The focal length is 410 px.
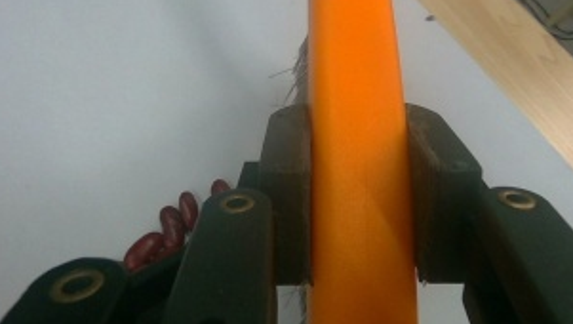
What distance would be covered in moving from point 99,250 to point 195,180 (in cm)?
4.3

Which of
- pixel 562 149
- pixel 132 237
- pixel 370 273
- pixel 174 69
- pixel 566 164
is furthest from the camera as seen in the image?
pixel 562 149

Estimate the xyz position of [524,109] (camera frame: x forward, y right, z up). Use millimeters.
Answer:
(249, 151, 33)

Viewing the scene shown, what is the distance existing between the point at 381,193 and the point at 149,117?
0.13 m

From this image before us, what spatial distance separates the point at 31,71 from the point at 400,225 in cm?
17.0

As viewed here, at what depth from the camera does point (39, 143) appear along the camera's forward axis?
16.9cm

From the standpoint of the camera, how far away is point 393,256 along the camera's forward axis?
81 mm

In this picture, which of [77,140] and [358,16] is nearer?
[358,16]

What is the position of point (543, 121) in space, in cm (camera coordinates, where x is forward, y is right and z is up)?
(24.8, 16.3, 2.6)

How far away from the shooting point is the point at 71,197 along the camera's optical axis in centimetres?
16.3

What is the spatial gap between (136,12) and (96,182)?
0.283ft

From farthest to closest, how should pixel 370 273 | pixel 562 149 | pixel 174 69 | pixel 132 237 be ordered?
pixel 562 149 > pixel 174 69 > pixel 132 237 > pixel 370 273

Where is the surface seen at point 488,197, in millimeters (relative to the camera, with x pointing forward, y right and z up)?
(71, 36, -6)

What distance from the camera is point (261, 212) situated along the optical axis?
0.07 m

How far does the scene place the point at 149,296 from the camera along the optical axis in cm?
7.1

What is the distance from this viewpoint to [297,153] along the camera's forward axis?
0.08 meters

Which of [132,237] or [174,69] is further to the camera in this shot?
[174,69]

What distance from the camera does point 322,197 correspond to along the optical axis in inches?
3.33

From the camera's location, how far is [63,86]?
180 mm

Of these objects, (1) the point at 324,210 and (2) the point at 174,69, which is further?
(2) the point at 174,69

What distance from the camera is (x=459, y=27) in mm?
266

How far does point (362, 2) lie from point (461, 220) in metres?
0.05

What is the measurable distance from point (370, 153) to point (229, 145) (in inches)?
4.27
